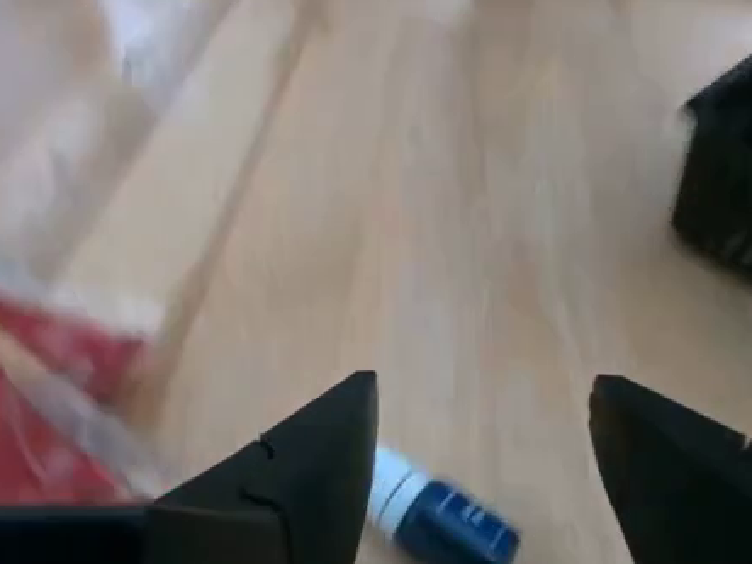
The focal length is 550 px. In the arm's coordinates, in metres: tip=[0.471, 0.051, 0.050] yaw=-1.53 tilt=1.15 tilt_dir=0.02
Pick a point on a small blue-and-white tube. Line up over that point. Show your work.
Small blue-and-white tube: pixel (435, 512)
Going straight down, the gripper lands at: (458, 494)
Error right in the picture ≈ -0.007 m
Error up in the picture ≈ -0.011 m
Picture right, in the arm's axes = (cos(yaw), sin(yaw)) = (cos(-1.53), sin(-1.53)) = (0.041, -0.999)
Picture up, in the arm's axes = (-sin(yaw), cos(yaw)) = (0.999, 0.041)
Move = error right × picture right + error up × picture up = -0.007 × (0.041, -0.999) + (-0.011) × (0.999, 0.041) = (-0.011, 0.007) m
Target = tip + move = (0.471, 0.051) + (-0.011, 0.007) = (0.460, 0.058) m
Length of the move = √((-0.011)² + 0.007²) = 0.013 m
Lined up before moving (within 0.02 m)? 0.013 < 0.02, so yes
